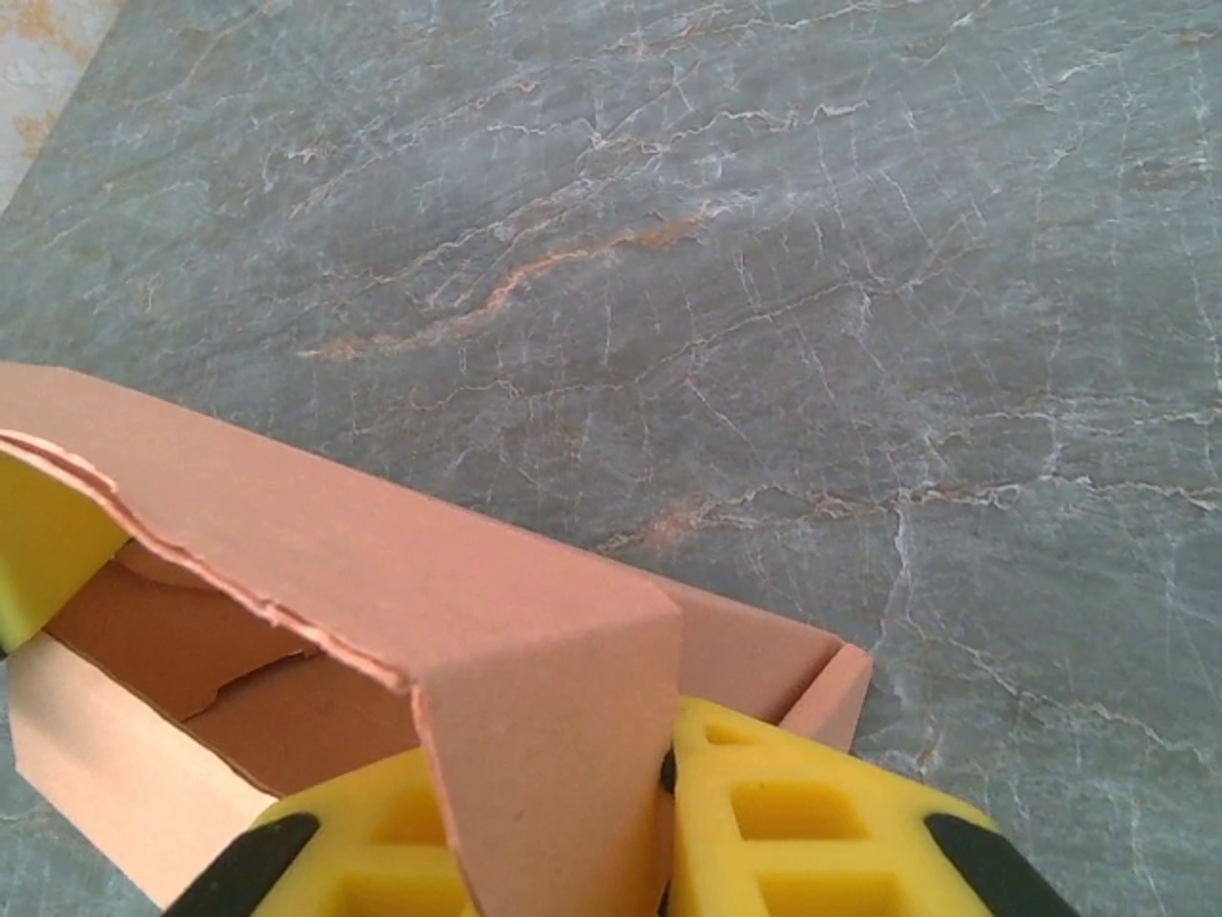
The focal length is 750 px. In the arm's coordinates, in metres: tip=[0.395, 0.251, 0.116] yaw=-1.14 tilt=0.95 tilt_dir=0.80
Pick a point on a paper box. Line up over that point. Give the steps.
Paper box: at (375, 635)
Where the gripper would land: (621, 733)
Gap right in the image ≈ 0.006 m, ignoring height (the point only appears left of the landing spot because of the viewpoint)
Gap up in the image ≈ 0.004 m
Image right, in the arm's axes = (cos(yaw), sin(yaw)) = (cos(-1.14), sin(-1.14)) = (0.418, -0.909)
Image up, in the arm's axes = (-sin(yaw), cos(yaw)) = (0.909, 0.418)
Move = gap right * image right + gap up * image up = 0.006 * (0.418, -0.909) + 0.004 * (0.909, 0.418) = (0.006, -0.004) m
Goal = tip + move = (0.395, 0.251) + (0.006, -0.004) = (0.401, 0.247) m
Distance to move = sqrt(0.006^2 + (-0.004)^2) = 0.007 m
Already lined up (within 0.02 m)? 0.007 < 0.02, so yes
